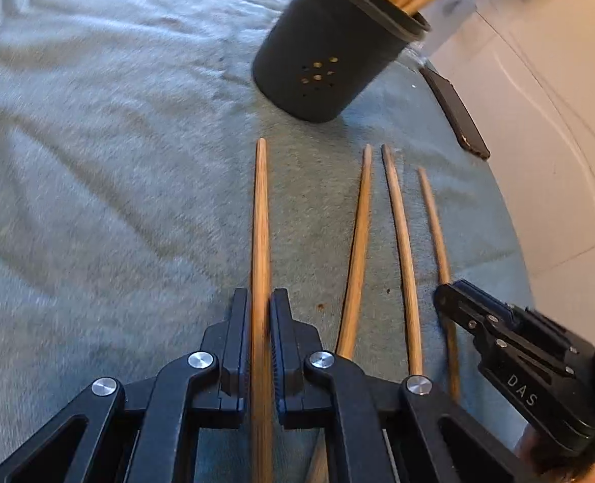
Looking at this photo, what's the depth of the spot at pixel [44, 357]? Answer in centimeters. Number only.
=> 7.7
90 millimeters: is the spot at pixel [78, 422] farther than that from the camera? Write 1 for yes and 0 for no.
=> 0
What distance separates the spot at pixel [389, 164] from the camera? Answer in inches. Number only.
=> 8.8
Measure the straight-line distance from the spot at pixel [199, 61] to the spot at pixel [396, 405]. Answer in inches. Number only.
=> 8.2
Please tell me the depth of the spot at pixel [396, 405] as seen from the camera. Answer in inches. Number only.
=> 2.8
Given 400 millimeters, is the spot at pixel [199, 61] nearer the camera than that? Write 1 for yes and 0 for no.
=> 1
